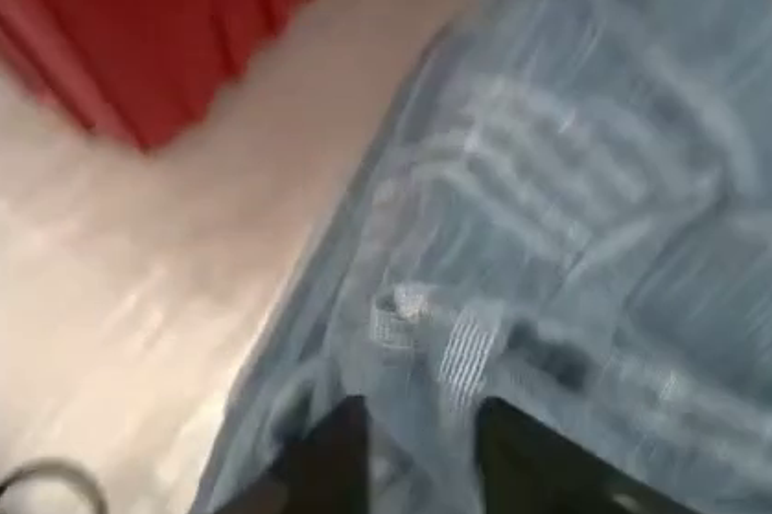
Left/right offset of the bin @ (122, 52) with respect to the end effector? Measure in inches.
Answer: Left: 4.1 in
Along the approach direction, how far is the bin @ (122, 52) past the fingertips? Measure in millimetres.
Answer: 154 mm
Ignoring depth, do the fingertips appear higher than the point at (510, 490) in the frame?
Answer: Yes
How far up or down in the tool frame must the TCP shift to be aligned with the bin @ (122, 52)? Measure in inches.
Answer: Up: 3.0 in
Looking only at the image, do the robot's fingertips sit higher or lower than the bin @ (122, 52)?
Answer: Lower
